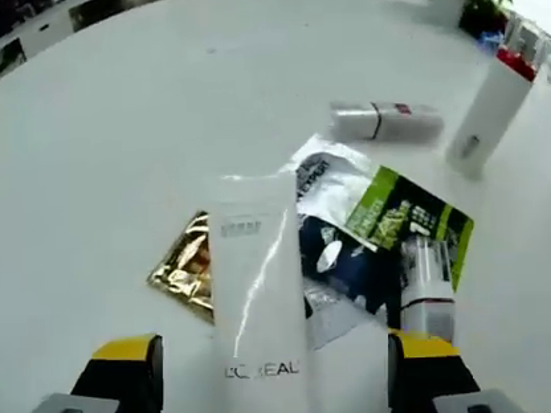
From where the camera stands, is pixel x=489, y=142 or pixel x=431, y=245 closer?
pixel x=431, y=245
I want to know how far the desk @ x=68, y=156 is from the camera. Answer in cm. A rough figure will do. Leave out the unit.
23
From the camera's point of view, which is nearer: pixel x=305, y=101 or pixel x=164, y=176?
pixel x=164, y=176
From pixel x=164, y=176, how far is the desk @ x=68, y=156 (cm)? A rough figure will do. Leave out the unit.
13
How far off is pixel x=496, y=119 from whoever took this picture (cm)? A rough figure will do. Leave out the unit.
17
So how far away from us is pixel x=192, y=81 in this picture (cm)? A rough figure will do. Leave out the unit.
30
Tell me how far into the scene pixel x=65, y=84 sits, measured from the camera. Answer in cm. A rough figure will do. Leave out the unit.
33
